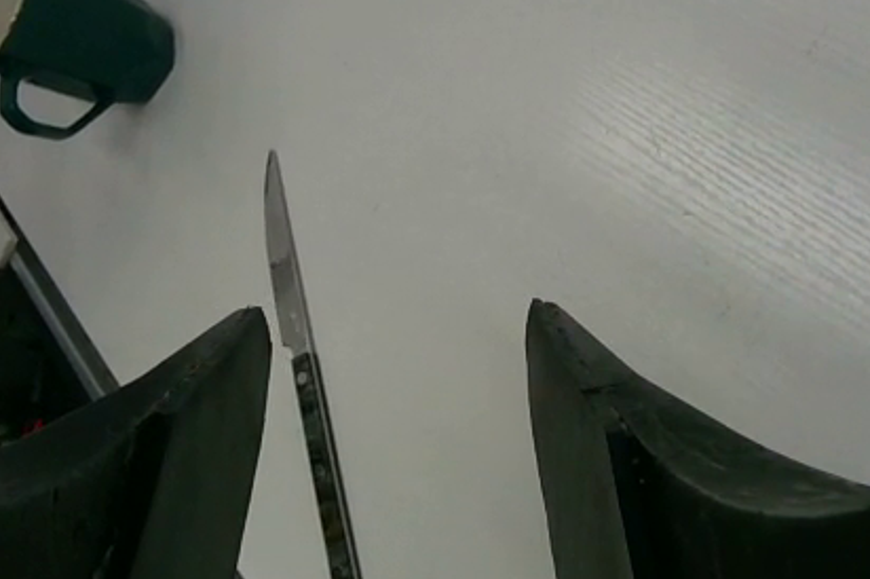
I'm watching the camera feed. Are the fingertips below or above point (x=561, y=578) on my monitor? Above
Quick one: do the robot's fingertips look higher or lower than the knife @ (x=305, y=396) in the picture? Higher
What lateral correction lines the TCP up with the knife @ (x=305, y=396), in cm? Left 5.3 centimeters
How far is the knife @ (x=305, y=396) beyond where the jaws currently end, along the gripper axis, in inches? 4.4 inches
